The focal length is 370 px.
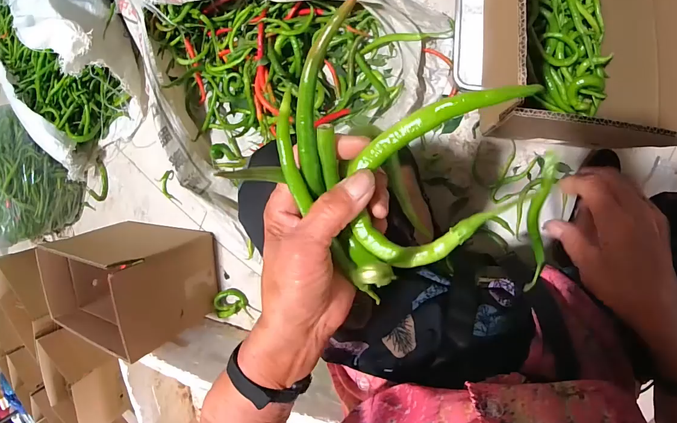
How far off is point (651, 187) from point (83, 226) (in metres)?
1.64

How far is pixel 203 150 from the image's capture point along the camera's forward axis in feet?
2.69

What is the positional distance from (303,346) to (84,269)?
0.96 metres

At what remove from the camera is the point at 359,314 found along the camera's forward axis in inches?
14.16

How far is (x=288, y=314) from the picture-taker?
0.741 ft

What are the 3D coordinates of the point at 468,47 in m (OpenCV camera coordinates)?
(0.207, -0.271, 0.541)

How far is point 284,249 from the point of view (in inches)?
8.53

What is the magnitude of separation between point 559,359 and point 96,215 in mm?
1279

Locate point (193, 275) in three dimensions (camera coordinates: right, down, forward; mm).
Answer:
(-336, 144, 797)

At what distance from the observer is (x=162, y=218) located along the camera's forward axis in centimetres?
92.9

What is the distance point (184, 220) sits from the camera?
89.4cm

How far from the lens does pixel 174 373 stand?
0.68 metres

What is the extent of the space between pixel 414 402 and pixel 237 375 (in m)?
0.14

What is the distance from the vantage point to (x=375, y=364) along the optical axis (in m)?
0.37

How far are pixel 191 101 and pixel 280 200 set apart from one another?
720 millimetres

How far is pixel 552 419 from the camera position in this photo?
0.20 m

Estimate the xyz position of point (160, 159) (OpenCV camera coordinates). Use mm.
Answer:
(-469, -131, 885)
